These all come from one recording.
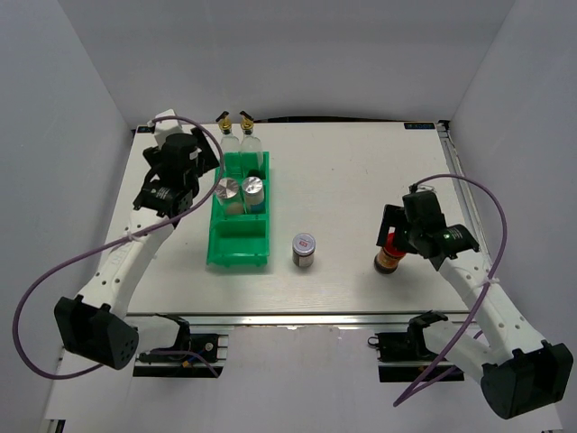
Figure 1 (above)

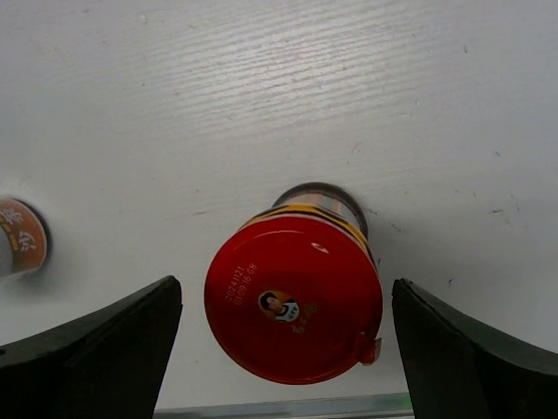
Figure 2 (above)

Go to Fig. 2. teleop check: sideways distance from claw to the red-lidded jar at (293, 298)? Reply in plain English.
The arm's lateral step to align the jaws with the red-lidded jar at (293, 298) is 3 mm to the right.
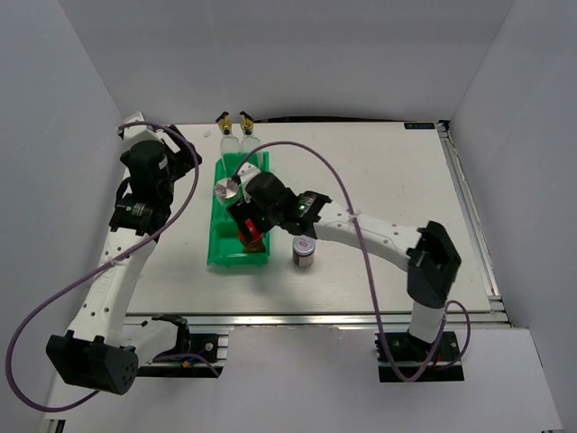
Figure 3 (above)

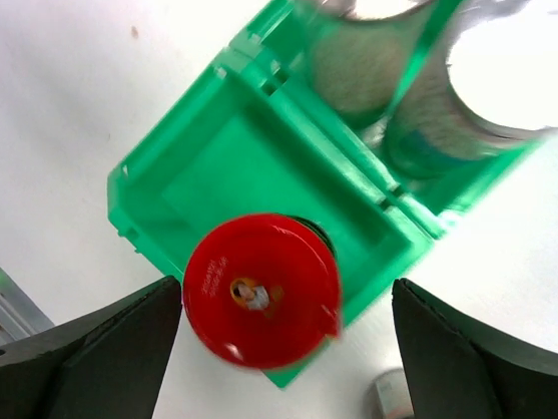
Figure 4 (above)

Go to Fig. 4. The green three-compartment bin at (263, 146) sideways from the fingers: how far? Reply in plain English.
The lateral move that lines the hand up with the green three-compartment bin at (263, 146) is 23 mm to the left.
